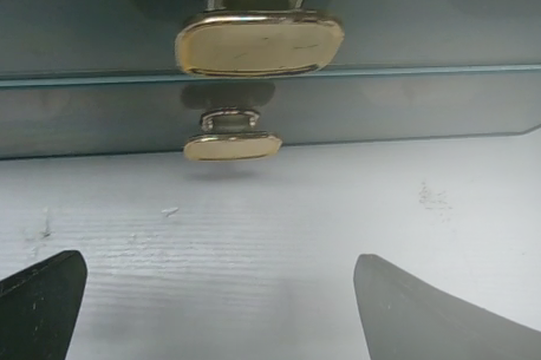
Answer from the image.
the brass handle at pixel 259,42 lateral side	right
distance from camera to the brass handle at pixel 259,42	11.3 centimetres
